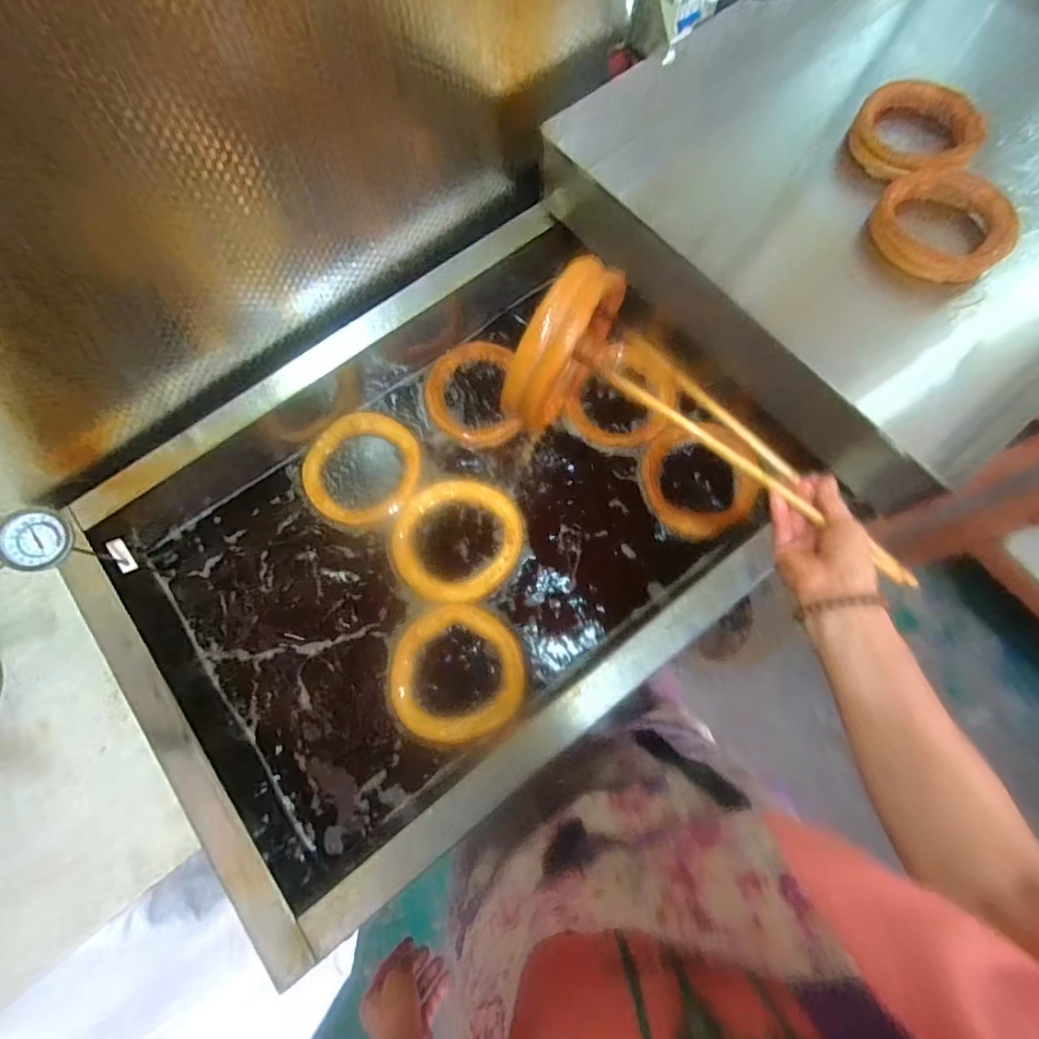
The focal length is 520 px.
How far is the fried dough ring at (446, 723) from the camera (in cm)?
62.2
